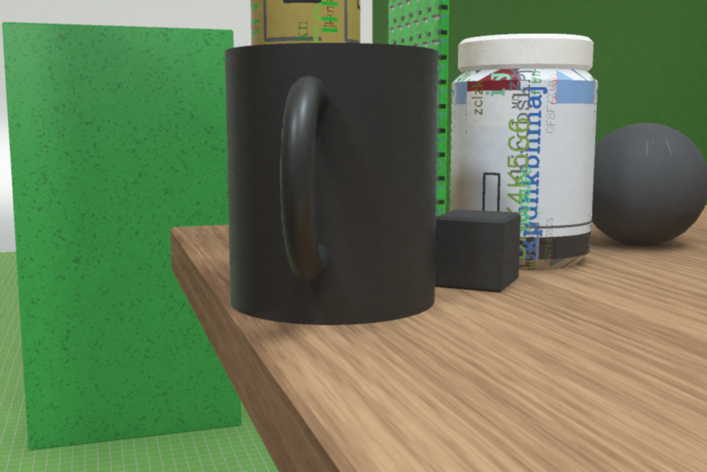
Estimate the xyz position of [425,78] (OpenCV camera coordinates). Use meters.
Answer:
(0.025, -0.054, 0.277)

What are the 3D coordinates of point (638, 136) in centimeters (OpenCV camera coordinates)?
(14.8, -5.1, 41.5)

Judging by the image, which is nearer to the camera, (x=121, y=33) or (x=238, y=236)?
(x=238, y=236)

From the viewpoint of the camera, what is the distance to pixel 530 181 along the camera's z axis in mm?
358

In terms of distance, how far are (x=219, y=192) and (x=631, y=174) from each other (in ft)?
5.02

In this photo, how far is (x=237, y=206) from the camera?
284mm

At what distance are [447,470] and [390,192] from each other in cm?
12.7

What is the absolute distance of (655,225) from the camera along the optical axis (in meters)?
0.41

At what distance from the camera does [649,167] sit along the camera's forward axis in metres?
0.40

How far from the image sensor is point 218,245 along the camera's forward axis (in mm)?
439

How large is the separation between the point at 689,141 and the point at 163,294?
1.58 meters

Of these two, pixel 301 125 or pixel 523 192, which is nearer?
pixel 301 125

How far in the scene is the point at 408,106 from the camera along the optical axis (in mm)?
271

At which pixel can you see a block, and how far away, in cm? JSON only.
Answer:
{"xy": [477, 250], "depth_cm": 32.2}

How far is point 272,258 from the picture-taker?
0.27m

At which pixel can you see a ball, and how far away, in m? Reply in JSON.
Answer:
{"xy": [647, 184], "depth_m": 0.404}

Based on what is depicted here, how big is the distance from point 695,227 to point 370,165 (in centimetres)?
32.8

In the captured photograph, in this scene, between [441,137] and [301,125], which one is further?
[441,137]

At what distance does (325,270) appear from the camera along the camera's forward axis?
260 mm
